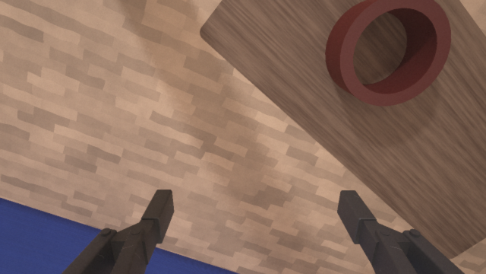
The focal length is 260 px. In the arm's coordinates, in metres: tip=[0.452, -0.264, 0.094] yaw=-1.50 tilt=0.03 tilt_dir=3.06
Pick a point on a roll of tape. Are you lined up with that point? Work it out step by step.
Roll of tape: at (414, 62)
Where the gripper would land: (250, 121)
Error right in the image ≈ 0.168 m
Error up in the image ≈ 0.074 m
Image right, in the arm's axes = (cos(yaw), sin(yaw)) = (cos(-1.50), sin(-1.50)) = (0.071, -0.997)
Image up, in the arm's axes = (-sin(yaw), cos(yaw)) = (0.997, 0.071)
Move = error right × image right + error up × image up = 0.168 × (0.071, -0.997) + 0.074 × (0.997, 0.071) = (0.086, -0.162) m
New position = tip + move = (0.452, -0.264) + (0.086, -0.162) = (0.538, -0.426) m
Distance to move = √(0.086² + (-0.162)²) = 0.183 m
Lined up (within 0.02 m)? 0.183 ≥ 0.02, so no
